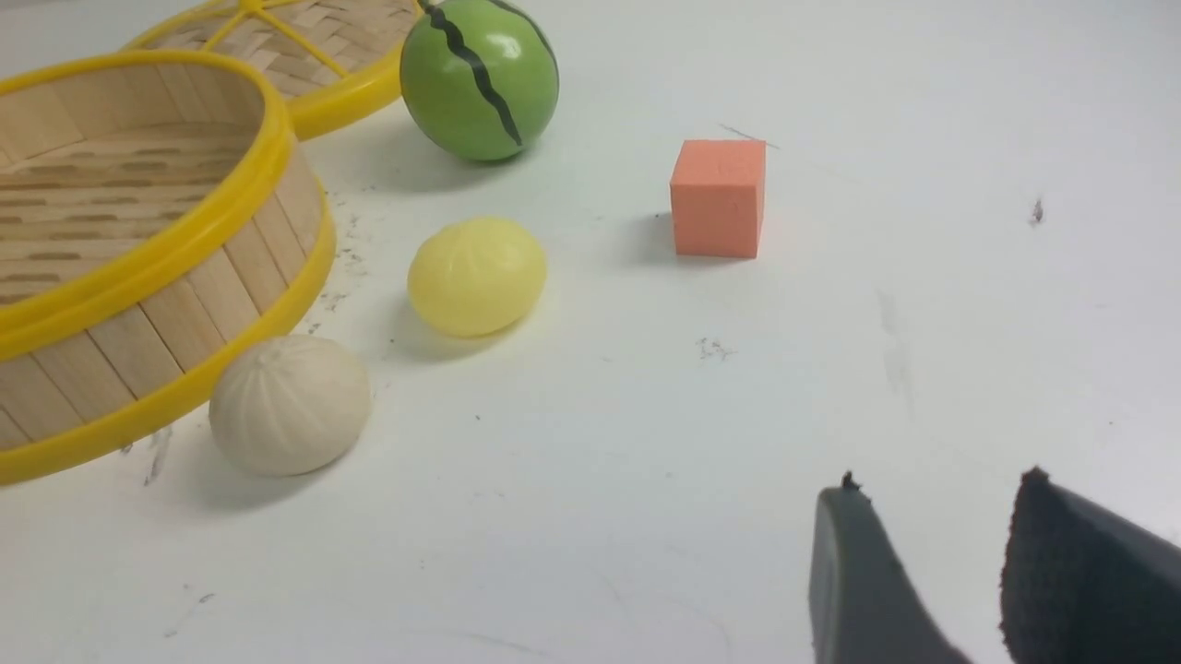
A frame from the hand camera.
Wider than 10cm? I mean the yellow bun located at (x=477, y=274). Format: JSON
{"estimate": false}
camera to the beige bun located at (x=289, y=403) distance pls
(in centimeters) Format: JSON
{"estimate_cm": 27.1}
